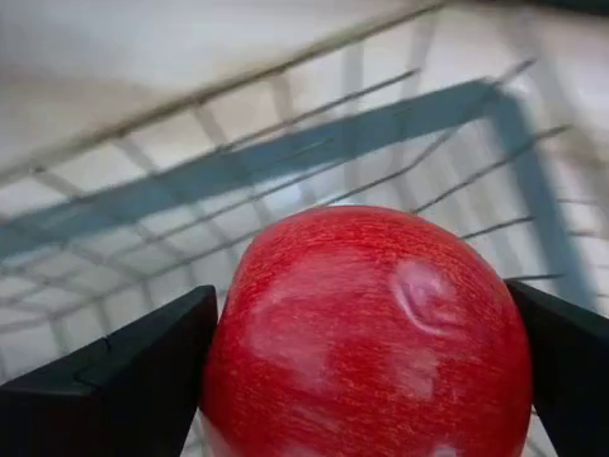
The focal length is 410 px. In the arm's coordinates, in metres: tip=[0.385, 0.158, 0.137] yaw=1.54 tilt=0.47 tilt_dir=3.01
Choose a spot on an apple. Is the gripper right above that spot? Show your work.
Apple: at (367, 333)
Going straight down, the gripper lands at: (355, 304)
Offset right in the picture ≈ -0.003 m
Offset up in the picture ≈ -0.004 m
Picture right, in the arm's axes = (cos(yaw), sin(yaw)) = (cos(1.54), sin(1.54)) = (0.031, 1.000)
Picture up, in the arm's axes = (-sin(yaw), cos(yaw)) = (-1.000, 0.031)
Move = offset right × picture right + offset up × picture up = -0.003 × (0.031, 1.000) + (-0.004) × (-1.000, 0.031) = (0.004, -0.003) m
Goal = tip + move = (0.385, 0.158) + (0.004, -0.003) = (0.389, 0.155) m
Length of the move = √(0.004² + (-0.003)²) = 0.005 m
Lined up (within 0.02 m)? 0.005 < 0.02, so yes
